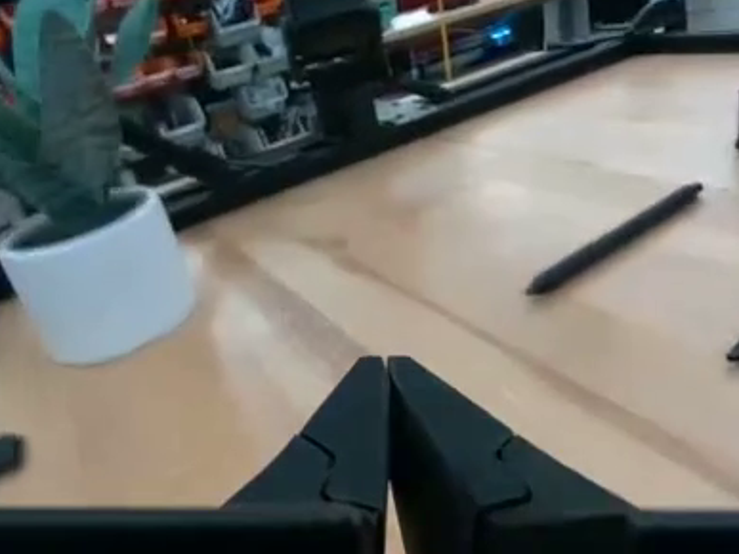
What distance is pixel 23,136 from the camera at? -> 30 cm
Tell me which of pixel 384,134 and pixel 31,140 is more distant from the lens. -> pixel 384,134
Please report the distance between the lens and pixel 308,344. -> 32 cm
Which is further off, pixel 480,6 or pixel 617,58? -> pixel 480,6
